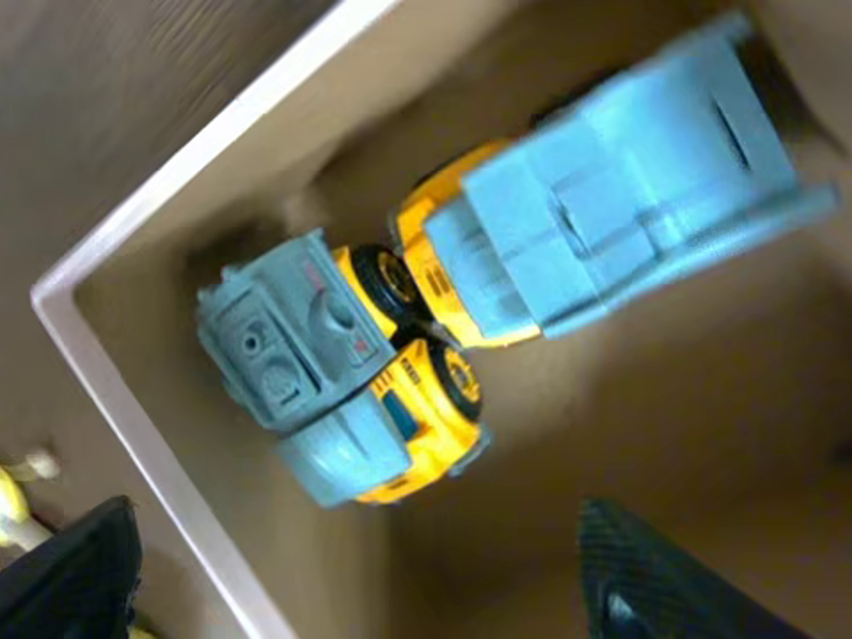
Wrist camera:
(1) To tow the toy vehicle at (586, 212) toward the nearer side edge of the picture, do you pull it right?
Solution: yes
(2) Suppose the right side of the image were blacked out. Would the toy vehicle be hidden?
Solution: yes
